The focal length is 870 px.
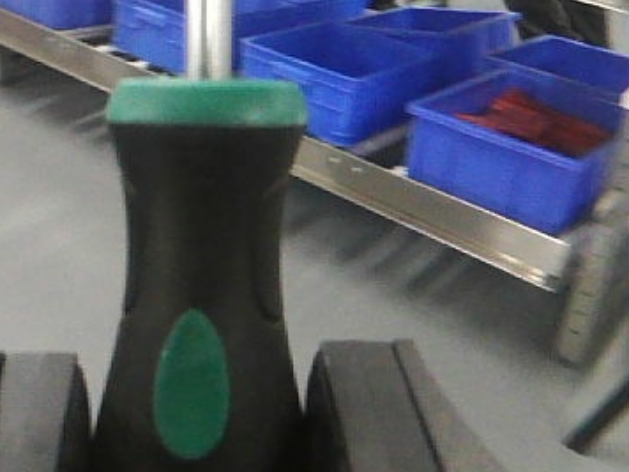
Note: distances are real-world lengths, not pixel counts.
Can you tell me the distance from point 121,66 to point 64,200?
0.391m

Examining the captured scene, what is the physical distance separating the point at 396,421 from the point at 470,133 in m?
1.611

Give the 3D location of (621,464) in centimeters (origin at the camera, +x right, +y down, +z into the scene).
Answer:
(54.5, 40.8, 170.4)

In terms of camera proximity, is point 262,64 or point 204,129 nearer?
point 204,129

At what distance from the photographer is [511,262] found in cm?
169.9

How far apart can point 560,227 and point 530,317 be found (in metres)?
0.427

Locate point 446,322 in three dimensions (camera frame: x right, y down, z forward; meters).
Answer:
(0.284, 0.188, 1.986)

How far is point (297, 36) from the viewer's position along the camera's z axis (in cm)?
212.3

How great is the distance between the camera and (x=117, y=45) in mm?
2240

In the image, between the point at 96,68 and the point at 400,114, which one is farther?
the point at 96,68

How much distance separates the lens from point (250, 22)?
7.189ft

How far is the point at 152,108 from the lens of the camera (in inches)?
4.07

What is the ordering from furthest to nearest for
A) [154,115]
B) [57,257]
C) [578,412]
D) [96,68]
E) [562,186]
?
[96,68], [57,257], [578,412], [562,186], [154,115]

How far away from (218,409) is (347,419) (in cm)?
1.7

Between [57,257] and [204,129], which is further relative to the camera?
[57,257]

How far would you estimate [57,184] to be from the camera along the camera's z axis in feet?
7.520

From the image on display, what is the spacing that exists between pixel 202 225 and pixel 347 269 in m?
2.003

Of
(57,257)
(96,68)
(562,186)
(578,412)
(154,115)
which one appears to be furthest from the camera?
(96,68)

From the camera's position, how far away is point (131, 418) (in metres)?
0.106

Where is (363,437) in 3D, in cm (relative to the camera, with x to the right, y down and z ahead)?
(0.5, 2.1, 9.6)

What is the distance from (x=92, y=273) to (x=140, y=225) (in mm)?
1947

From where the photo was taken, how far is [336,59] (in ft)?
7.397

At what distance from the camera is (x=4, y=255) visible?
2004 millimetres
